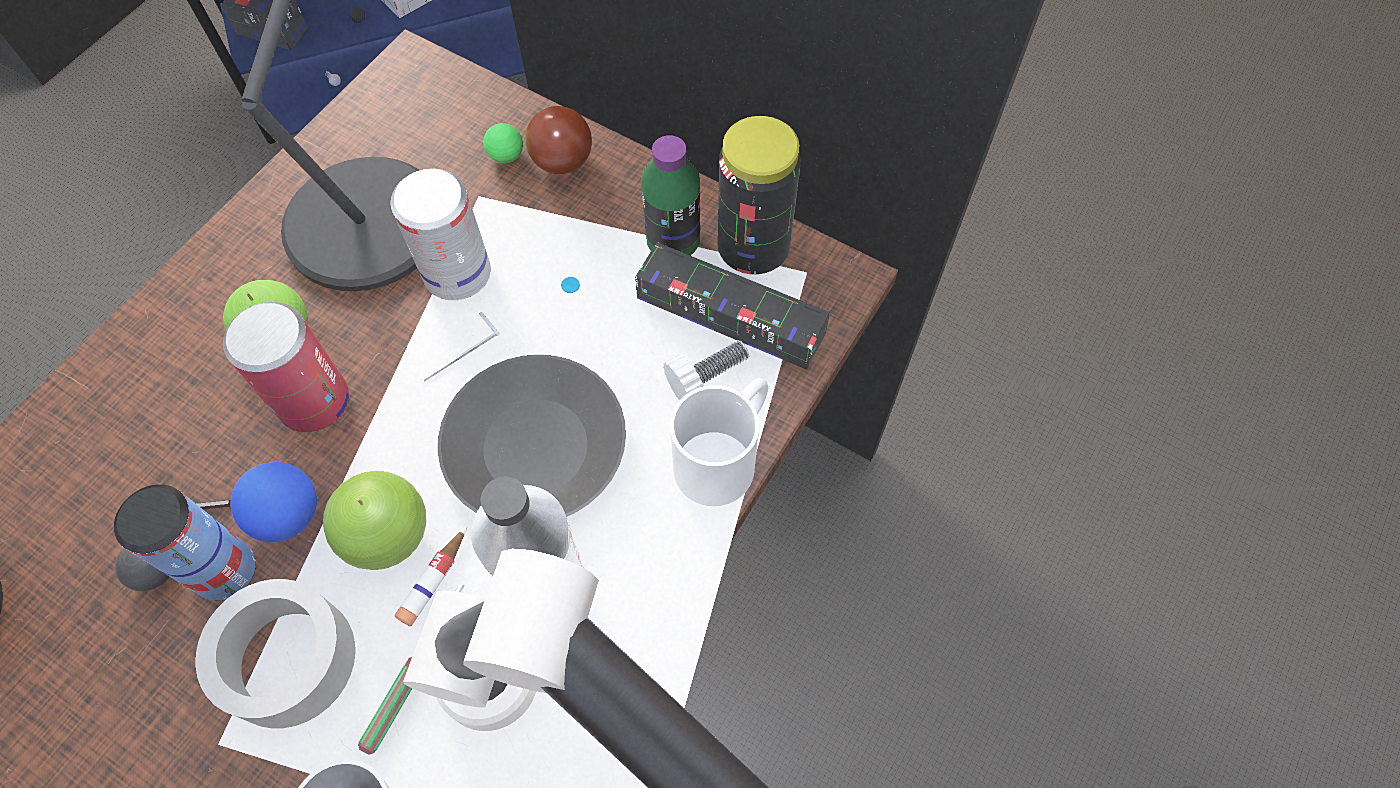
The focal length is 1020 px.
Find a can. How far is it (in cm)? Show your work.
Position in the image: (184, 542)
Opposite edges: (166, 574), (205, 512)
Span in the image = √((205 − 166)² + (574 − 512)²) = 73 px
Real span ≈ 5.3 cm
Distance = focal length × real span / span in the image = 1020 × 5.3 / 73 = 74.1 cm
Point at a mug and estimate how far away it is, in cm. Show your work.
Position in the image: (716, 438)
Opposite edges: (702, 504), (722, 386)
Span in the image = √((722 − 702)² + (504 − 386)²) = 120 px
Real span ≈ 10.4 cm
Distance = focal length × real span / span in the image = 1020 × 10.4 / 120 = 88.4 cm
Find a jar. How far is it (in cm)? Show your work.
Position in the image: (757, 194)
Opposite edges: (719, 194), (796, 196)
Span in the image = √((796 − 719)² + (196 − 194)²) = 77 px
Real span ≈ 6.7 cm
Distance = focal length × real span / span in the image = 1020 × 6.7 / 77 = 88.8 cm
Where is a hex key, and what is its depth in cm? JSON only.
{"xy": [469, 350], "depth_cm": 94.9}
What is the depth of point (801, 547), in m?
1.722
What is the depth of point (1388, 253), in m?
1.989
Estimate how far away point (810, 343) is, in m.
0.911
